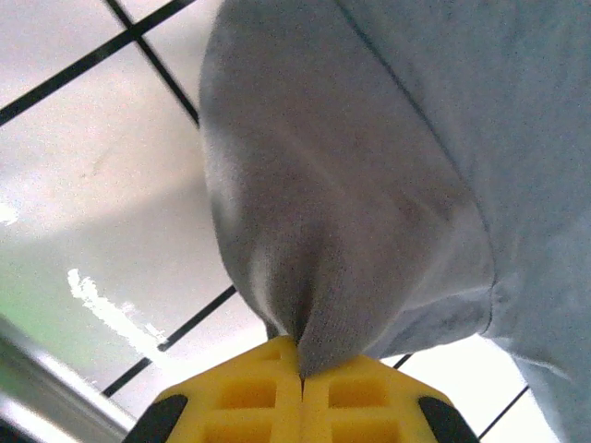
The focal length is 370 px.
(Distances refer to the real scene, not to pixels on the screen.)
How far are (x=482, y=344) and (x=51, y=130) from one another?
0.248m

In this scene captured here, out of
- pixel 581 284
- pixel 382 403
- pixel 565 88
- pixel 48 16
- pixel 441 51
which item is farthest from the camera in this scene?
pixel 581 284

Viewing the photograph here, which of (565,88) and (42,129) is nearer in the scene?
(42,129)

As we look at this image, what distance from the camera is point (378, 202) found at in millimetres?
146

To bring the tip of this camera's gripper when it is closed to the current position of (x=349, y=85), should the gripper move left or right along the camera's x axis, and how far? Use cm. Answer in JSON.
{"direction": "right", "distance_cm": 2.2}

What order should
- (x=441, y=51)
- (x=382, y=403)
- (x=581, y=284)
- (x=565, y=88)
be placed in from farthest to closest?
(x=581, y=284), (x=565, y=88), (x=441, y=51), (x=382, y=403)

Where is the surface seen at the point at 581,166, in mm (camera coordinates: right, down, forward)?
(172, -34, 216)

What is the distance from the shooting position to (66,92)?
122 millimetres

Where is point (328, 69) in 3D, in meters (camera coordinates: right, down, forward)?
(0.014, -0.063, 0.149)

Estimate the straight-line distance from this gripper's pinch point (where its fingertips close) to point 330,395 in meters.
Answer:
0.022

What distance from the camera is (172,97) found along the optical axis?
134 millimetres

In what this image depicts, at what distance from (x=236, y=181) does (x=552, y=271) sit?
0.207 metres

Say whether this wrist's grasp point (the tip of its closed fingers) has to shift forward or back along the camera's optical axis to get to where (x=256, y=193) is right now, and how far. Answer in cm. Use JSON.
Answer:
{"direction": "forward", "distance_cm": 2.8}

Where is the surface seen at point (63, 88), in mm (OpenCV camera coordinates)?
(-77, -46, 121)

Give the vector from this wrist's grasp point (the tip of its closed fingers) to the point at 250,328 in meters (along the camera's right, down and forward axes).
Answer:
(-0.021, 0.013, 0.071)

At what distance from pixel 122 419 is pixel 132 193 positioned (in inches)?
3.75

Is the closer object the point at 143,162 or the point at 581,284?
the point at 143,162

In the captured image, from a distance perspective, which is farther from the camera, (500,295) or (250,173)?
(500,295)

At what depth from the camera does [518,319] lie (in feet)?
0.729

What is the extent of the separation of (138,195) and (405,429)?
0.118 metres

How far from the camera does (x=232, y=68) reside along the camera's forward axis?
0.135 meters

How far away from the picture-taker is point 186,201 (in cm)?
14.3

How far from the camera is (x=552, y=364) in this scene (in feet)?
0.772

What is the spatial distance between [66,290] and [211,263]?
5.4 cm

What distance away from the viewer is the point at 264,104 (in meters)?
0.137

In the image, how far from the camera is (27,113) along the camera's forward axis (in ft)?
0.392

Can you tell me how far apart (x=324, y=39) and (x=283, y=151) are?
5.5 cm
